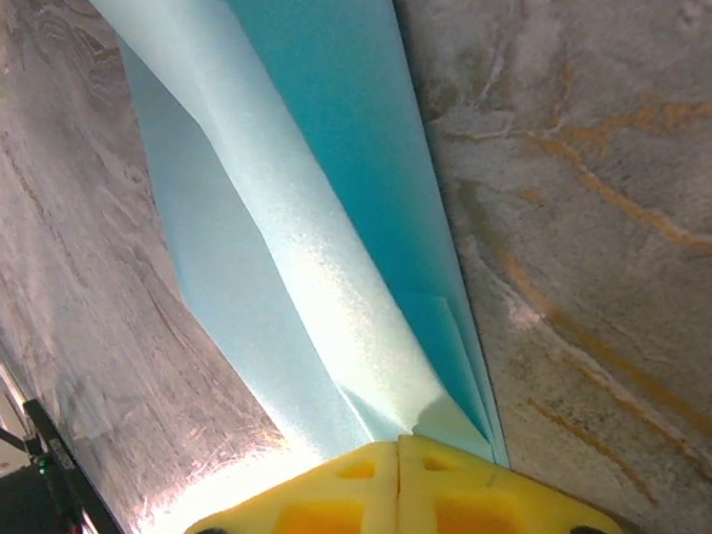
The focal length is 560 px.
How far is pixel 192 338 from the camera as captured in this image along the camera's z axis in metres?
0.160

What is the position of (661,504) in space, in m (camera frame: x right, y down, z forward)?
(0.035, 0.027, 0.061)

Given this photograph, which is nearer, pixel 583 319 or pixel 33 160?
pixel 583 319

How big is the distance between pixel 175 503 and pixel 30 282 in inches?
7.76

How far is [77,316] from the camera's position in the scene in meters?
0.270

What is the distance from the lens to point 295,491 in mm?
74

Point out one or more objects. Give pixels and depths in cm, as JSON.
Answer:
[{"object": "paper", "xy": [308, 200], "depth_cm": 9.5}]

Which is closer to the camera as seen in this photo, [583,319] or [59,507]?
[583,319]

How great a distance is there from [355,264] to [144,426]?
0.175m

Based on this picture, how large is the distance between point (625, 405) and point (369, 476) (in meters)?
0.037

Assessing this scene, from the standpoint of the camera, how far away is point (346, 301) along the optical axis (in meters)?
0.095

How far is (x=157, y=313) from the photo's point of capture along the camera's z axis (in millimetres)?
179

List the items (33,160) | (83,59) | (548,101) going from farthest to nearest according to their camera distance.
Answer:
1. (33,160)
2. (83,59)
3. (548,101)

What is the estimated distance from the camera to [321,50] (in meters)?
0.082

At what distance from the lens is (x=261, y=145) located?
0.101 m

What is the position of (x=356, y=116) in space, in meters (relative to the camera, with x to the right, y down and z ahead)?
(0.000, -0.022, 0.080)

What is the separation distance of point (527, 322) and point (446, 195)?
0.020 meters

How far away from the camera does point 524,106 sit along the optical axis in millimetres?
61
